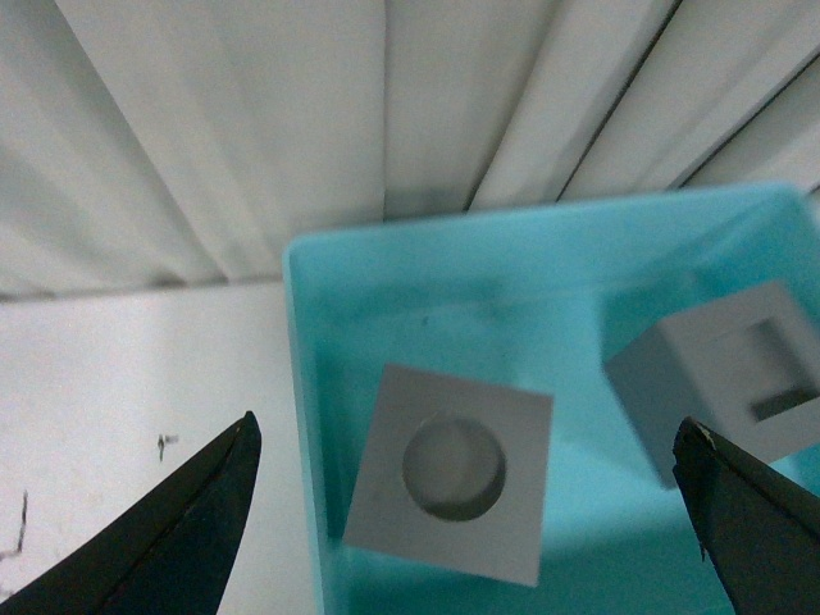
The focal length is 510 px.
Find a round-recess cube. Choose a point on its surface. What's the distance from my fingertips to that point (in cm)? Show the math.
Where the fingertips would meet: pixel (454, 422), depth ≈ 10.2 cm
Round-recess cube: pixel (391, 514), depth ≈ 23.4 cm
Ahead = object depth − fingertip depth = 23.4 − 10.2 = 13.2 cm
Right of the fingertips ≈ -1.7 cm
Down from the fingertips ≈ 7.0 cm
Straight-line distance = √(ahead² + right² + down²) = √(13.2² + (-1.7)² + 7.0²) = 15.0 cm
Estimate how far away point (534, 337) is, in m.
0.37
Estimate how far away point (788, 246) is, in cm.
32.1
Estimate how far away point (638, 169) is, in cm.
29.3
